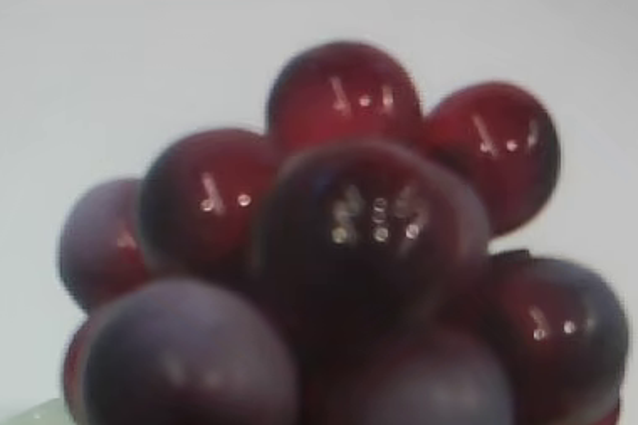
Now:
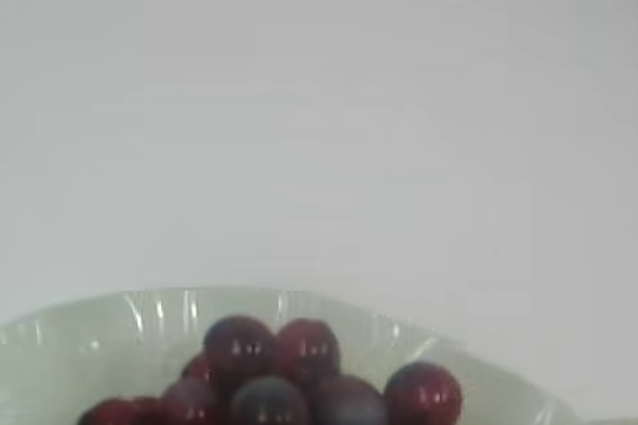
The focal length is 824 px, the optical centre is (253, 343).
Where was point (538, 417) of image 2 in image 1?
out of view
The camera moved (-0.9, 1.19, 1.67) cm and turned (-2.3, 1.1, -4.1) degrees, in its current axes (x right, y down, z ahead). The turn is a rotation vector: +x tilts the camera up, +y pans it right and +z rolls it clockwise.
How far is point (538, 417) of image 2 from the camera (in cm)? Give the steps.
Match in image 1: out of view, so can't triangulate
Estimated depth ≈ 20.8 cm
